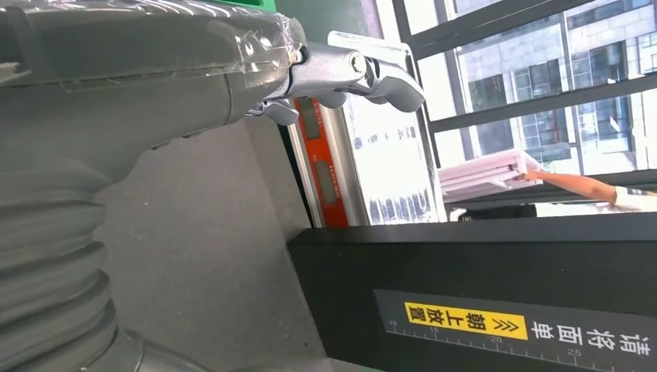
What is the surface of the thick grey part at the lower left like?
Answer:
It is ribbed, with a series of rounded folds.
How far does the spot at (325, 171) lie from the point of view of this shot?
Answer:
About 40.5 centimeters
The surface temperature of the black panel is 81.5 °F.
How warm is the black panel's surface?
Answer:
The black panel's surface is at 81.5 °F.
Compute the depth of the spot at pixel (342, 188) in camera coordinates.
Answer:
About 39.7 centimeters
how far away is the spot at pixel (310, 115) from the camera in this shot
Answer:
About 39.6 centimeters
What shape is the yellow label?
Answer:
The yellow label is a rectangle.
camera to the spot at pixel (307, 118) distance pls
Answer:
About 39.8 centimeters
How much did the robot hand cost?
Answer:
The photo can't tell.
